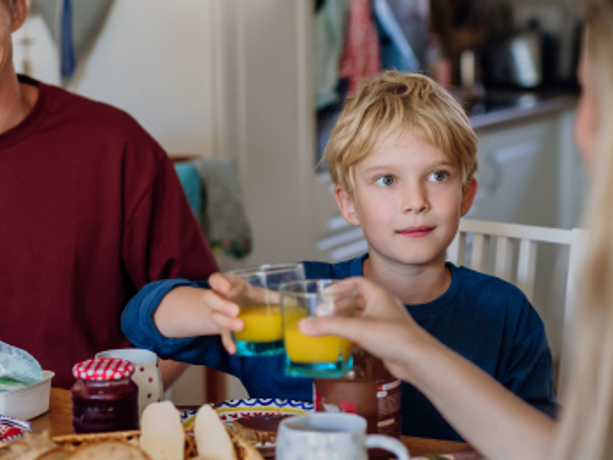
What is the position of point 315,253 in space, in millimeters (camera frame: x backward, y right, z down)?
(-3336, 28, 75)

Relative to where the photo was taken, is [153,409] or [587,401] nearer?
[587,401]

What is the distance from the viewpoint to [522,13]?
17.4 feet

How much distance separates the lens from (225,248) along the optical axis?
2759 millimetres

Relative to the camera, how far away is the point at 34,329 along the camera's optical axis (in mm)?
1939

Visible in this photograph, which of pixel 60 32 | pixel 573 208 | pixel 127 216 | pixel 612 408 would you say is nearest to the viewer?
pixel 612 408

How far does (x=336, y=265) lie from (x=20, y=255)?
2.06 ft

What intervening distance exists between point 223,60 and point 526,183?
203cm

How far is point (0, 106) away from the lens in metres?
1.95

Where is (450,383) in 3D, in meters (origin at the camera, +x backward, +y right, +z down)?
(-1.05, 0.14, 0.15)

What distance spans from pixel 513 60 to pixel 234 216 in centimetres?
271

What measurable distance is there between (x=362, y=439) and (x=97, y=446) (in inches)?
10.4

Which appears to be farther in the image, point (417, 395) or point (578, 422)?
point (417, 395)

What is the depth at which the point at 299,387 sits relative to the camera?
62.6 inches

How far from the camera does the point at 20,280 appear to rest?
1941 millimetres

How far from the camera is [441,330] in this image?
158 centimetres

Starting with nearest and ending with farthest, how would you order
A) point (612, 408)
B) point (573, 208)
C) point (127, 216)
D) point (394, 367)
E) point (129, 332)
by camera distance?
point (612, 408) < point (394, 367) < point (129, 332) < point (127, 216) < point (573, 208)

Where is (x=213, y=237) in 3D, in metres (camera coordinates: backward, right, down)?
(-2.68, -0.24, 0.02)

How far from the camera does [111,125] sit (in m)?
1.98

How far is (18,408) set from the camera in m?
1.37

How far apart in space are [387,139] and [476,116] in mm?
2481

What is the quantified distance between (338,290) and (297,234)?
216 cm
